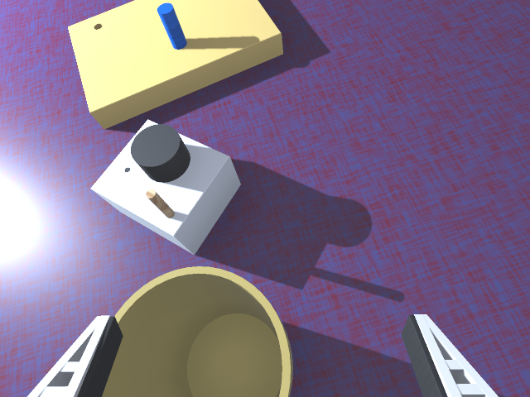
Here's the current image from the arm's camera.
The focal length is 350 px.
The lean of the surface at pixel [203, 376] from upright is 90°.
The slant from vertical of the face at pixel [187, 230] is 0°.
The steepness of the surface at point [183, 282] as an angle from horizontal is 89°.
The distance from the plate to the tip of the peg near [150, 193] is 3.0 cm.
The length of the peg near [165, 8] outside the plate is 3.6 cm.
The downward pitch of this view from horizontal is 64°.
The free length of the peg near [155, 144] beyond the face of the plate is 2.1 cm.
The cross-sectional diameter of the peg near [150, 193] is 0.6 cm.
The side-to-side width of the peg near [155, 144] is 3.3 cm.
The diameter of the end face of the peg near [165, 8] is 1.4 cm.
